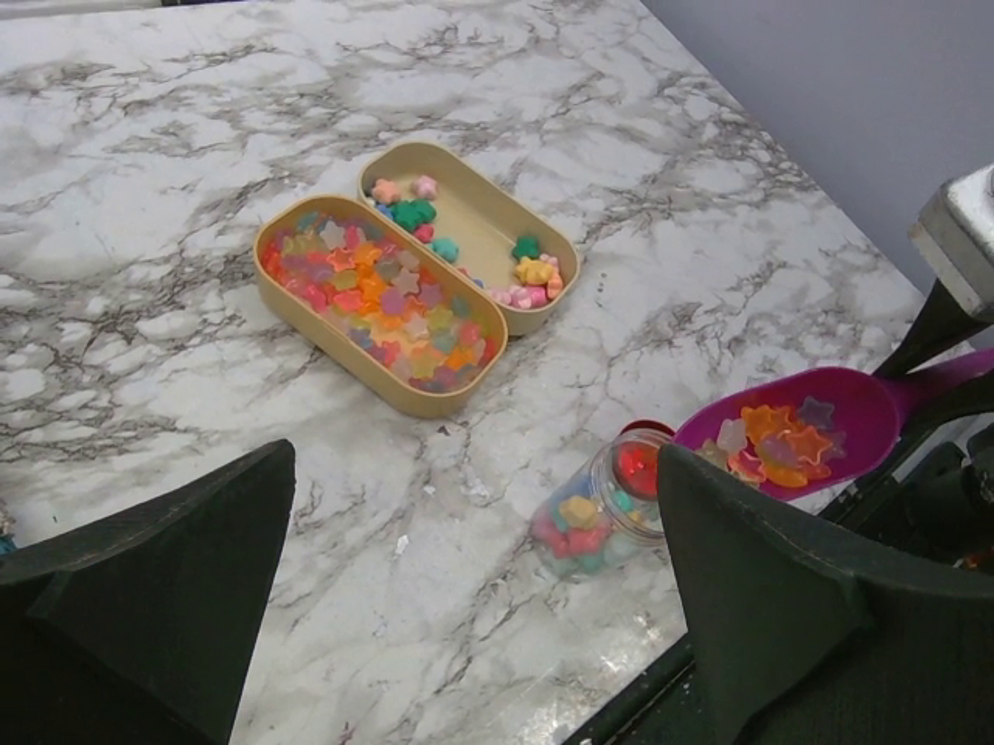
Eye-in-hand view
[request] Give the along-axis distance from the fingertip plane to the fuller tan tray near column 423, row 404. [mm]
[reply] 173
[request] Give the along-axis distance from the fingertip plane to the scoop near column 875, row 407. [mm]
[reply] 106
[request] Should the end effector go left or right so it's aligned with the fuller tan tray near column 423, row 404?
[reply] left
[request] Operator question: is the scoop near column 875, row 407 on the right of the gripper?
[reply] yes
